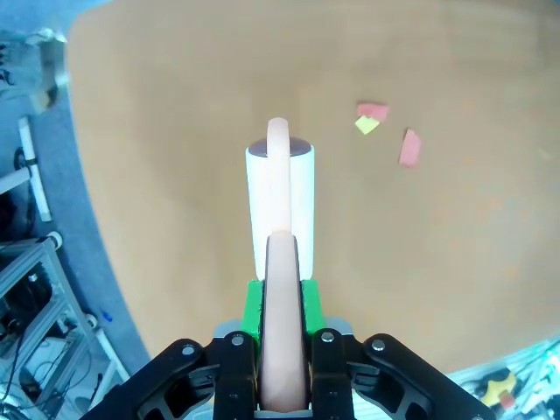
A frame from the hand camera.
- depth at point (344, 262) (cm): 36
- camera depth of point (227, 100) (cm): 30
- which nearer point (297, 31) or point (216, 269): point (297, 31)
